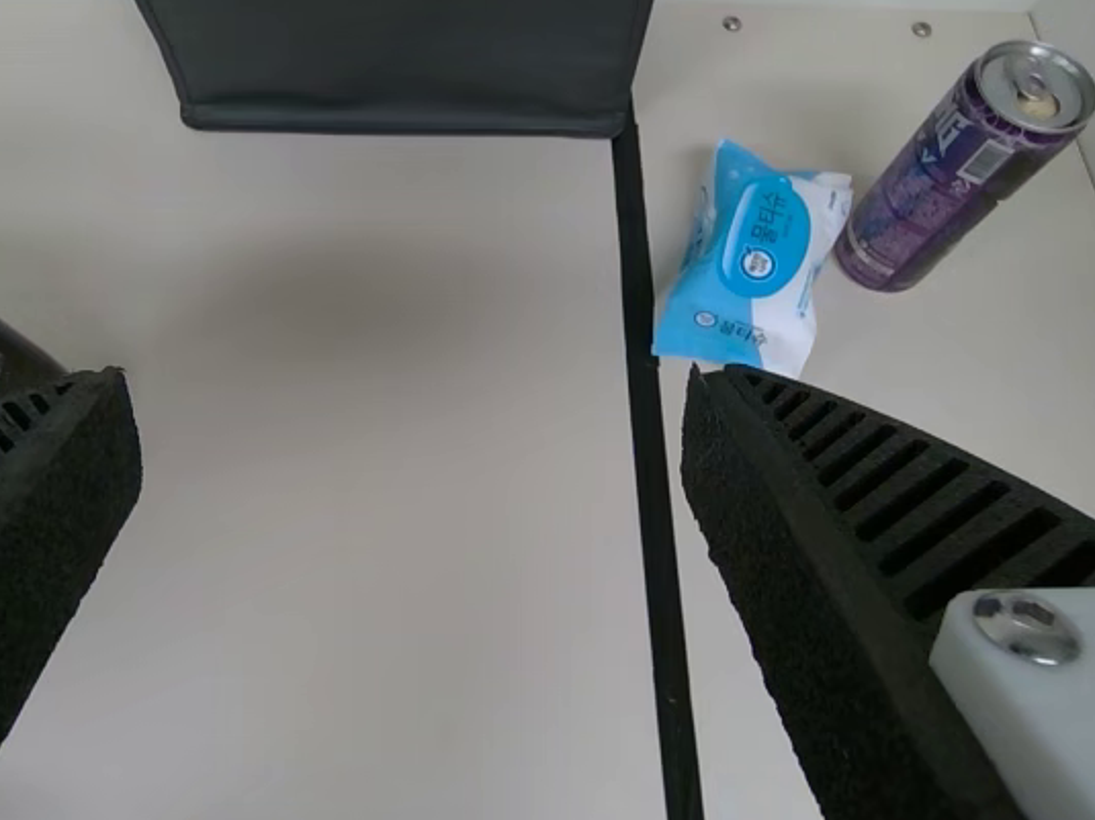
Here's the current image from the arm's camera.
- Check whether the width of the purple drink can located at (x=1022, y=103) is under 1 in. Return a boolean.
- False
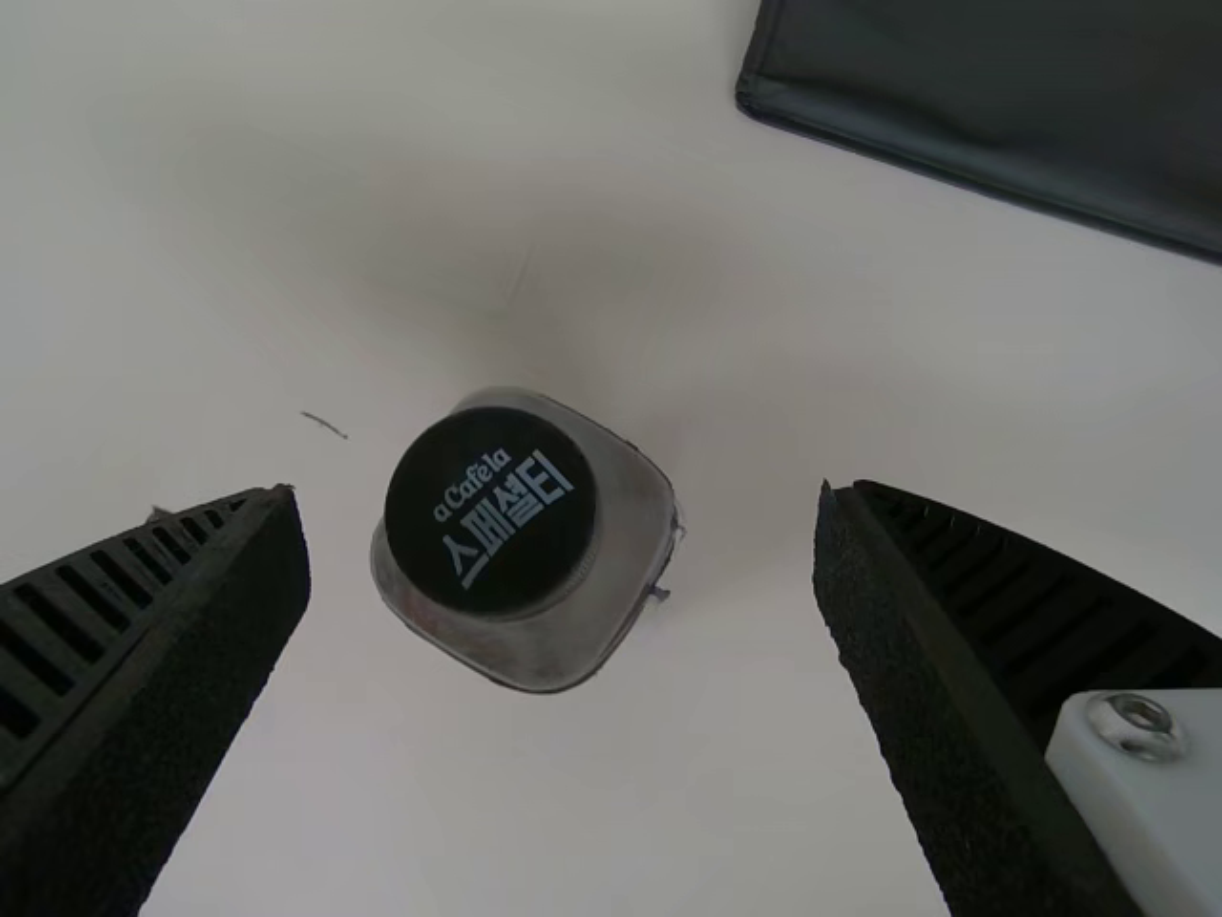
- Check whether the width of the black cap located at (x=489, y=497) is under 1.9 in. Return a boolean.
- True
